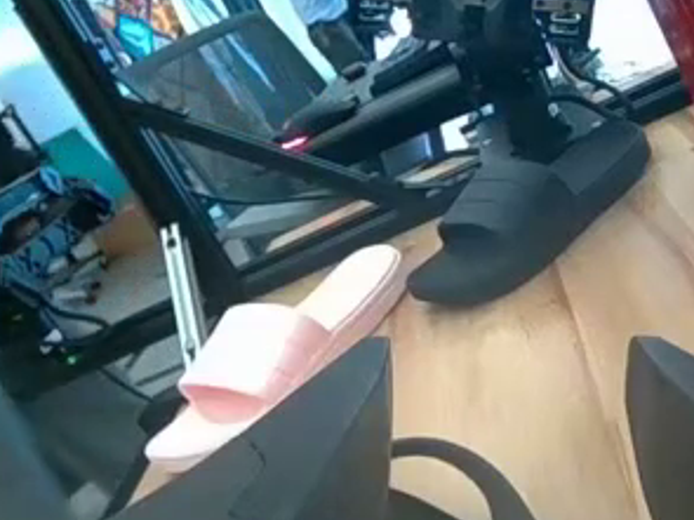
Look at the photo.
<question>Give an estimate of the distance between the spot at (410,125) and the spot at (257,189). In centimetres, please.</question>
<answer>18.9</answer>
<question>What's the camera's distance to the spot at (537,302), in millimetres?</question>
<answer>506</answer>
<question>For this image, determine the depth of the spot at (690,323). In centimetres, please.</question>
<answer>39.5</answer>
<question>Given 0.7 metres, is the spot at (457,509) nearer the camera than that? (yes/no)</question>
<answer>yes</answer>
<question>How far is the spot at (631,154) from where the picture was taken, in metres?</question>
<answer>0.593</answer>
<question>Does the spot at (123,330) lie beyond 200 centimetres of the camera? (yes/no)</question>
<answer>no</answer>
